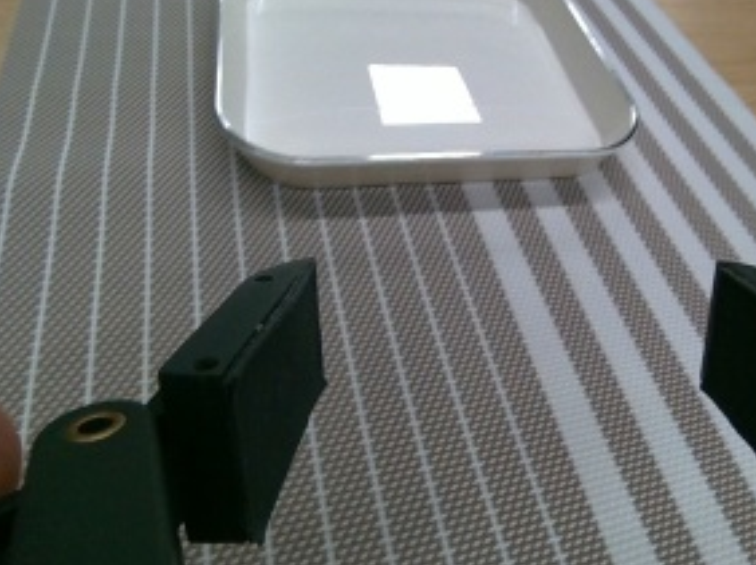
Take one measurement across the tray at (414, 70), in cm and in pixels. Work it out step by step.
True size: about 15.1 cm
Edges: (218, 65), (604, 65)
Size in pixels = 604 - 218 = 386 px
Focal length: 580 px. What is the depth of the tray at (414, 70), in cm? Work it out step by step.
Distance = focal length * true size / size in pixels = 580 * 15.1 / 386 = 22.7 cm
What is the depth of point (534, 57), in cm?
26.7
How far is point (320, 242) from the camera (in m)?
0.181
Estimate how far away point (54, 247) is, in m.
0.165
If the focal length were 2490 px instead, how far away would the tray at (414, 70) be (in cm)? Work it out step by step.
Distance = focal length * true size / size in pixels = 2490 * 15.1 / 386 = 97.4 cm
